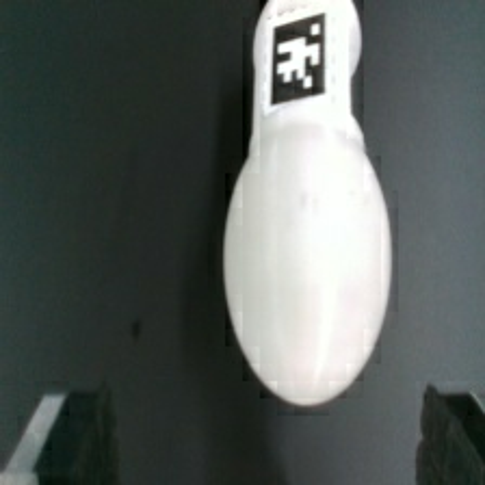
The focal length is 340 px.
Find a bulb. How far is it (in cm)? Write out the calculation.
Location: (310, 260)
Edges: (230, 203), (384, 203)
Span in pixels = 384 − 230 = 154 px
Real span ≈ 5.3 cm
Distance = focal length × real span ÷ span in pixels = 340 × 5.3 ÷ 154 = 11.7 cm
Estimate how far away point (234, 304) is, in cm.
12.1
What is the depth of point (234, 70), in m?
0.171
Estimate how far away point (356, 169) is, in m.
0.112
